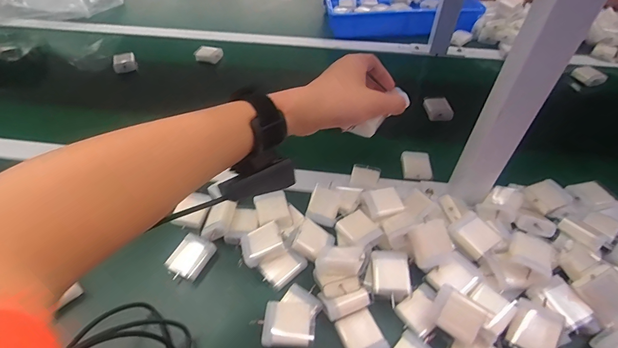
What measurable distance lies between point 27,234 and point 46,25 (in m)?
1.011

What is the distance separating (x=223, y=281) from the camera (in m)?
0.425

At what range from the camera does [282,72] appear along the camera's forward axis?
81.6 centimetres

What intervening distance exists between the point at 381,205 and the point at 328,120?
0.165 metres

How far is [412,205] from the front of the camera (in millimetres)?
451

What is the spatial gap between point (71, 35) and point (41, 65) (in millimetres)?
818

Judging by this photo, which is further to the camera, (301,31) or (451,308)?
(301,31)

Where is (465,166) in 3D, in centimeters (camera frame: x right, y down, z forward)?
(22.2, -1.1, 49.0)

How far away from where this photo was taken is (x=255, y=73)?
2.639 feet

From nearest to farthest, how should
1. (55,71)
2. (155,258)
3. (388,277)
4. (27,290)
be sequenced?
(27,290) < (388,277) < (155,258) < (55,71)

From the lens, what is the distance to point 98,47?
37.49 inches

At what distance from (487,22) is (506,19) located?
0.064 metres

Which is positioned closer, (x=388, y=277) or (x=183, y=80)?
(x=388, y=277)

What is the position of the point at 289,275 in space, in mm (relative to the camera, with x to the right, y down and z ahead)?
(-22, 118, 406)

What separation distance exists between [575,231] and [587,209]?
87 mm

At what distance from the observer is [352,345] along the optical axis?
1.167 ft

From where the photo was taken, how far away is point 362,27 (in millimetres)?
867

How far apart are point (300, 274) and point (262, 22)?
93.7 centimetres

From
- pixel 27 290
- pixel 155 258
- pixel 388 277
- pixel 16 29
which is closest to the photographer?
pixel 27 290

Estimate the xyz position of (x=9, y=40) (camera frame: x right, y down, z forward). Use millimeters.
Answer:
(-845, -376, 976)

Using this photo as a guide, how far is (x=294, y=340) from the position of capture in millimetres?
347

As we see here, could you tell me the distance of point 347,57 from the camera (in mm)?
378

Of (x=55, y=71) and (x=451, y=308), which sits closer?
(x=451, y=308)
